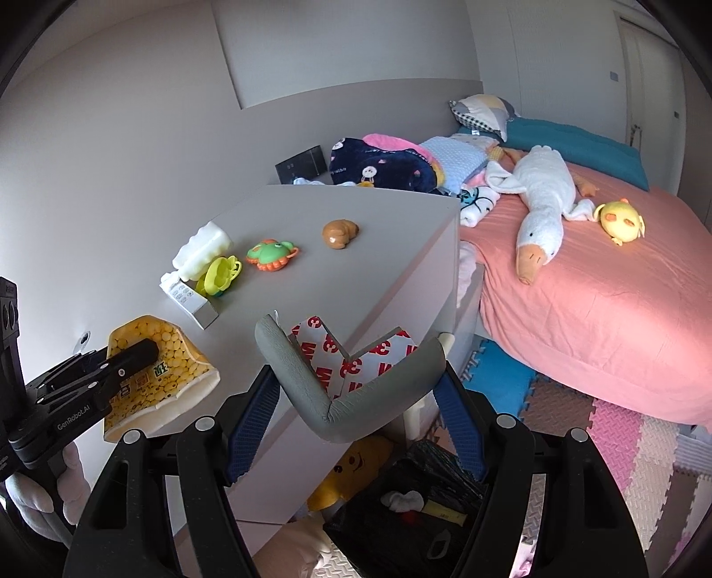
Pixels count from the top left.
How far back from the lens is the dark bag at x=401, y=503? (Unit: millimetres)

611 millimetres, roughly.

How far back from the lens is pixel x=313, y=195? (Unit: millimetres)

492 millimetres, roughly.

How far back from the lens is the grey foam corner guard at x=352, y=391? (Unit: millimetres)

88 millimetres, roughly.

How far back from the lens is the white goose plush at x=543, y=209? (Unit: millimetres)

649 millimetres, roughly.

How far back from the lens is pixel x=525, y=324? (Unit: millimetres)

725 millimetres, roughly.

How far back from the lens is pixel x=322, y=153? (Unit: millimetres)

736 millimetres, roughly.

